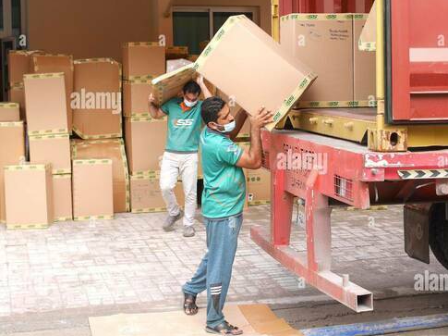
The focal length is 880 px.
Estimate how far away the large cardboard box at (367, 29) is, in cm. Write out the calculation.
Opposite edges: (374, 2), (373, 51)
Physical span: about 30.5 cm
Apparent span = sqrt((374 - 373)^2 + (51 - 2)^2) = 49 px
Depth = focal length * physical span / apparent span = 880 * 30.5 / 49 = 547.8 cm
